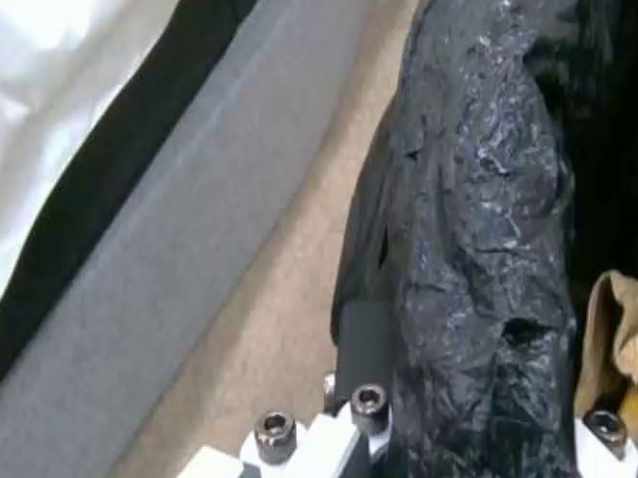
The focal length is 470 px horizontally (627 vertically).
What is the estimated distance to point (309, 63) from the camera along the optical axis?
640 mm

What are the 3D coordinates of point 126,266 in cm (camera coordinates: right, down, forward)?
(-18.2, 2.1, 47.0)

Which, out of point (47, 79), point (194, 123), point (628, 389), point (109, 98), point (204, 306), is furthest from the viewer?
point (204, 306)

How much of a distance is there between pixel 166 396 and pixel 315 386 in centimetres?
18.0

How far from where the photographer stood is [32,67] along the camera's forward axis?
30.4cm

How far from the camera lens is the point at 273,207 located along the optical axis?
636 millimetres

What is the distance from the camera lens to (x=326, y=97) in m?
0.695

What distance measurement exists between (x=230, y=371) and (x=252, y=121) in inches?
8.68

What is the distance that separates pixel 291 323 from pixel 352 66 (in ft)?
1.129

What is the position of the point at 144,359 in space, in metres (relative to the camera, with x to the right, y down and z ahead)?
(-0.187, 0.099, 0.524)

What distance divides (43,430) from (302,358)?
0.255 meters

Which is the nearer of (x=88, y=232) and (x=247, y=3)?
(x=88, y=232)

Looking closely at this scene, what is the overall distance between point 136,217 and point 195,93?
11.7 cm

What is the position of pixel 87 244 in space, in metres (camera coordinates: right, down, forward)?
(-0.202, 0.004, 0.435)

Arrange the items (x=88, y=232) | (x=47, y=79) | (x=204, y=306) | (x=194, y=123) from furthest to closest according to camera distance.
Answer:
(x=204, y=306) → (x=194, y=123) → (x=88, y=232) → (x=47, y=79)

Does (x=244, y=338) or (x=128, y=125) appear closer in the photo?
(x=128, y=125)

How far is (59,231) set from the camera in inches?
15.86

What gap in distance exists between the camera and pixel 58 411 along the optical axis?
45.4 centimetres

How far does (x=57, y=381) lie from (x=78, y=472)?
0.100 metres

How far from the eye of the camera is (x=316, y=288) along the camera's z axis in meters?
0.594

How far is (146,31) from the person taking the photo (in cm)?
38.8

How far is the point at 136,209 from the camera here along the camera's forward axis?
464mm

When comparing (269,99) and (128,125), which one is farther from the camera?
(269,99)
